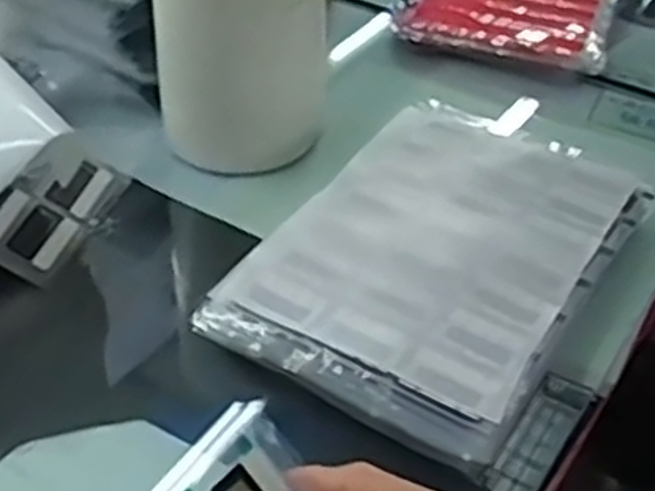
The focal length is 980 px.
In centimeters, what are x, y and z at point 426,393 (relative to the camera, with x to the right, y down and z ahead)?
(6.0, 8.9, 59.5)

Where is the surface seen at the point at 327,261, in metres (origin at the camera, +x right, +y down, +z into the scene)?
(0.000, 0.011, 0.680)

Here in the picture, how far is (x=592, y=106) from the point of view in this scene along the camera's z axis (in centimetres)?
95.9

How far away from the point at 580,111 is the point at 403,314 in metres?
0.397

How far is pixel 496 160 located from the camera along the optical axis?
799 millimetres

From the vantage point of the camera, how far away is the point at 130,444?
1.975 feet

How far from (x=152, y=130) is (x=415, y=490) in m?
0.432

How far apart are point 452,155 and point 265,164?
0.161 metres

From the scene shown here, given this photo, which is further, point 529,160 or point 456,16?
point 456,16

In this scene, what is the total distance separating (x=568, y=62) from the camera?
3.237 ft

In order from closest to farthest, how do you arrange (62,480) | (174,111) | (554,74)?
(62,480), (174,111), (554,74)

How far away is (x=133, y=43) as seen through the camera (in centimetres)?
82.7

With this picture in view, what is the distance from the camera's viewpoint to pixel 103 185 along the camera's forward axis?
79.0 centimetres

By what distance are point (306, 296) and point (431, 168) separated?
188 mm

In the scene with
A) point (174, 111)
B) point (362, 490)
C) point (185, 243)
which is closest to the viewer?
point (362, 490)

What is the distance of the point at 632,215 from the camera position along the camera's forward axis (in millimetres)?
775

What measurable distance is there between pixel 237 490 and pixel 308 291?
17.1 cm

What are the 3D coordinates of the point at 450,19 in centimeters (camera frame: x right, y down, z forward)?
(12.6, -23.1, 100.8)

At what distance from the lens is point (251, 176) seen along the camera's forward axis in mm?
833

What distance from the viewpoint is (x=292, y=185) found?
0.852m

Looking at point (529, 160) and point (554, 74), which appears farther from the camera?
point (554, 74)

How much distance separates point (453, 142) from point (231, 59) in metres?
0.192

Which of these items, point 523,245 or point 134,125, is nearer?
point 523,245
